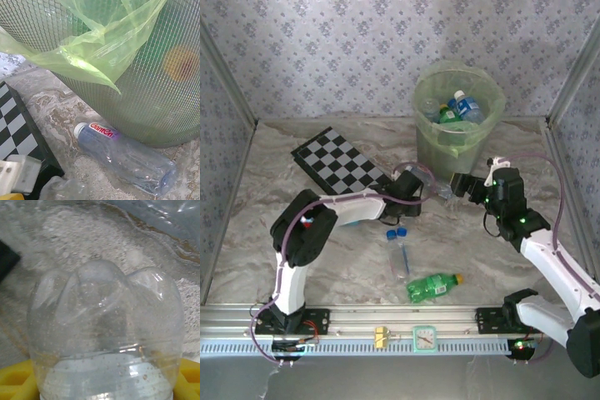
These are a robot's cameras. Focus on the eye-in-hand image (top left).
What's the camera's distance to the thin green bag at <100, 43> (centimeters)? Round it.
13 cm
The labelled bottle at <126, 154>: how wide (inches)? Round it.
2 in
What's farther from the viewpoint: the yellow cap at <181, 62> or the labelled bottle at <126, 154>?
The labelled bottle
